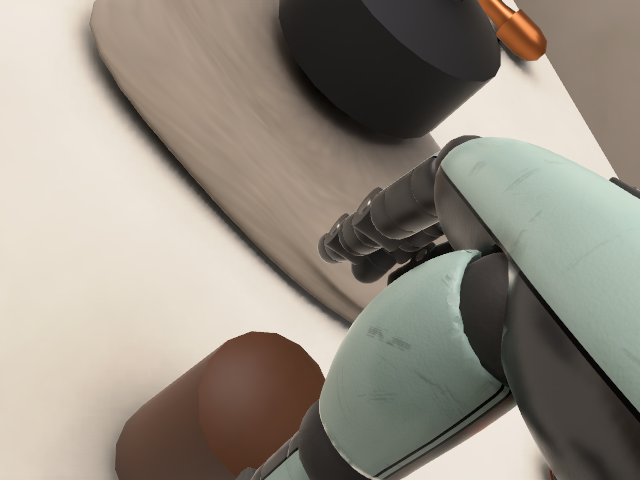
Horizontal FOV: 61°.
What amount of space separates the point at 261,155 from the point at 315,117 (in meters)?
0.060

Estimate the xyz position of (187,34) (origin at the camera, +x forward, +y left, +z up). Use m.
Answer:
(0.398, 0.097, 0.150)

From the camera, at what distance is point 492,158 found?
11.1 centimetres

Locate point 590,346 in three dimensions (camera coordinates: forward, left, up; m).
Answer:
(0.065, -0.032, -0.013)

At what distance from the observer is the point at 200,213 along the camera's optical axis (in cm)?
36.7

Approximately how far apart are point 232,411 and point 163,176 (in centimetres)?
21.7

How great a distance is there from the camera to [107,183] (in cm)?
33.9

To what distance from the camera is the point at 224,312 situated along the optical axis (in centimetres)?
34.2

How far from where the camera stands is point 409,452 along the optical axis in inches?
3.83

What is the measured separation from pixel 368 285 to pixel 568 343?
1.048ft

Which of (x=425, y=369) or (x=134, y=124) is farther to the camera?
(x=134, y=124)

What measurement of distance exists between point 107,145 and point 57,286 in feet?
0.341

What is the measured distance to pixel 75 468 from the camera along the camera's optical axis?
0.849 ft

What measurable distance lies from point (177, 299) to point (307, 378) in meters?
0.145

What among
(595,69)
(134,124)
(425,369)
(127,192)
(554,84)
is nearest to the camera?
(425,369)

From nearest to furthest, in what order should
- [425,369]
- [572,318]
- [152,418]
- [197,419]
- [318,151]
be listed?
[572,318] → [425,369] → [197,419] → [152,418] → [318,151]

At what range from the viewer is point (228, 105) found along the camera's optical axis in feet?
1.279

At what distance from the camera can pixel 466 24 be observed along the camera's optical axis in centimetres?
39.7

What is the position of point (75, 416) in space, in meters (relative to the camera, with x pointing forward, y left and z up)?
(0.269, 0.120, -0.087)

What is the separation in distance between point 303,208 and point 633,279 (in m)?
0.322

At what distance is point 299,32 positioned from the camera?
15.61 inches

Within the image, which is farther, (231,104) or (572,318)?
(231,104)

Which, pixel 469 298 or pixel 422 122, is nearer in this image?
pixel 469 298
